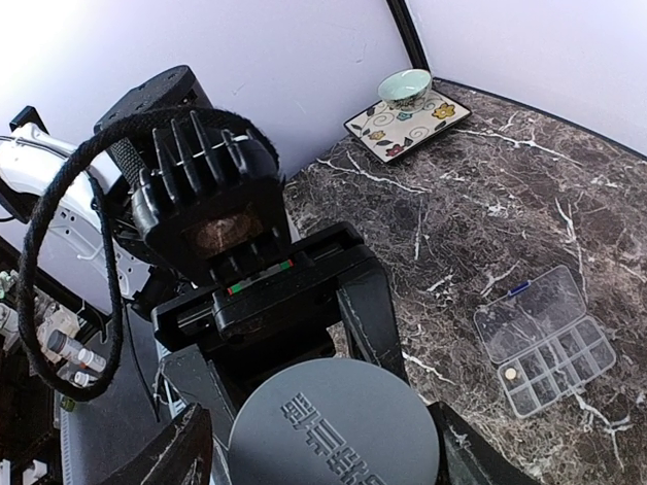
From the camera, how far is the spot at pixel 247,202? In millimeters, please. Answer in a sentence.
The distance between the lens and the spot at pixel 247,202 is 82 millimeters.

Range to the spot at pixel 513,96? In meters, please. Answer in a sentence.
The camera is separated from the spot at pixel 513,96 by 0.609 meters.

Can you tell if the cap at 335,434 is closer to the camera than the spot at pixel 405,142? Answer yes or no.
yes

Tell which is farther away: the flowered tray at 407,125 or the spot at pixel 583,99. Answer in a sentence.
Of the pair the flowered tray at 407,125 and the spot at pixel 583,99, the one farther out is the flowered tray at 407,125.

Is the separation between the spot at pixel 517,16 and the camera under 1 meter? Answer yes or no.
yes

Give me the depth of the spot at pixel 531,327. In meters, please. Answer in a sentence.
The distance from the camera to the spot at pixel 531,327 is 0.353 meters.

